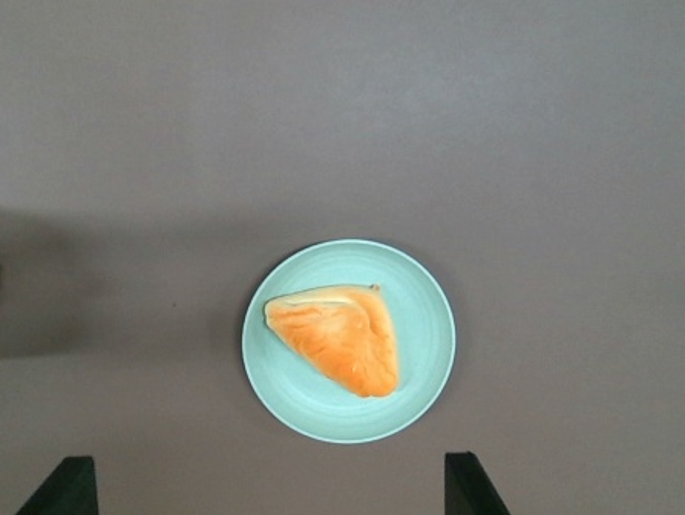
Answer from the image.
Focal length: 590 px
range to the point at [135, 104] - 21 inches
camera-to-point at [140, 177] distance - 21 inches
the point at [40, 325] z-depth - 22 inches
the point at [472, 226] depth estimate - 22 inches
